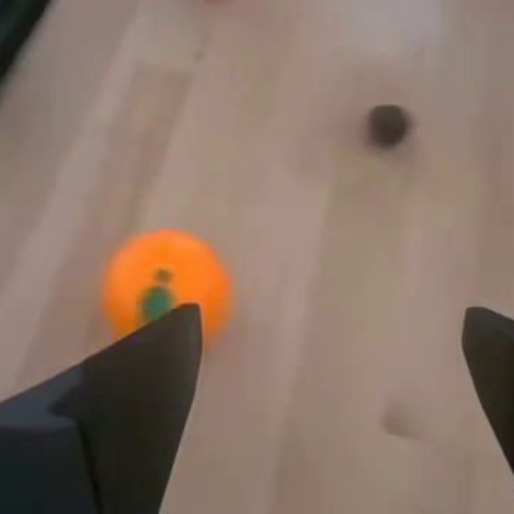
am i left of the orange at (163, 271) no
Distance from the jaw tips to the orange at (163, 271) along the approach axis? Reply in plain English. The axial distance from the jaws to the orange at (163, 271) is 2.7 in.
